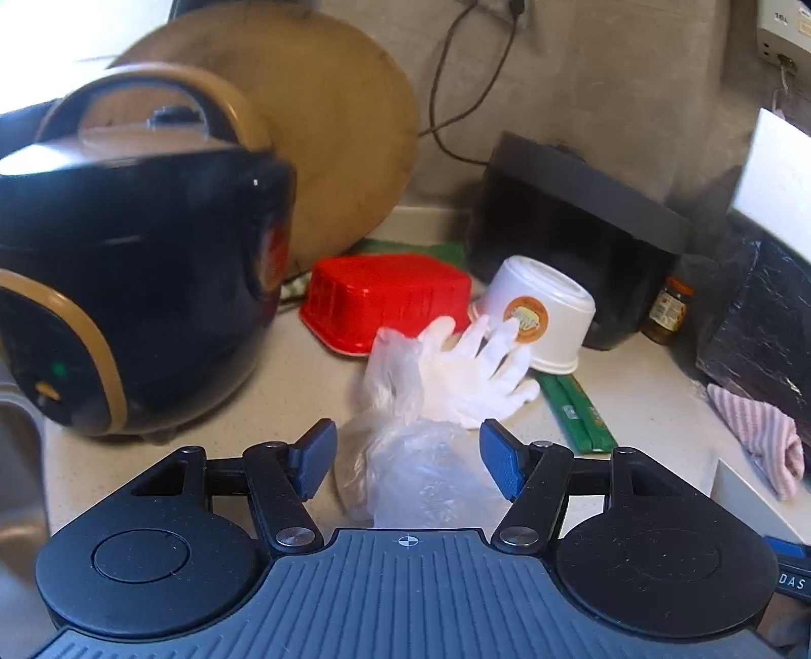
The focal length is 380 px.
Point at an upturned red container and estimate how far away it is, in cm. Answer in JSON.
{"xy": [385, 299], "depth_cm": 33.0}
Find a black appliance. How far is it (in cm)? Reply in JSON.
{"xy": [573, 228], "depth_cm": 43.7}
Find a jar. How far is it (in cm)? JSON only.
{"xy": [669, 309], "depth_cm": 54.6}
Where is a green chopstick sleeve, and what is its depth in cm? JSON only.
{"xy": [573, 418], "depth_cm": 33.1}
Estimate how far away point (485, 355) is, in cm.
37.0
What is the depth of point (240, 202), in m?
0.161
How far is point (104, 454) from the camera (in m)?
0.190
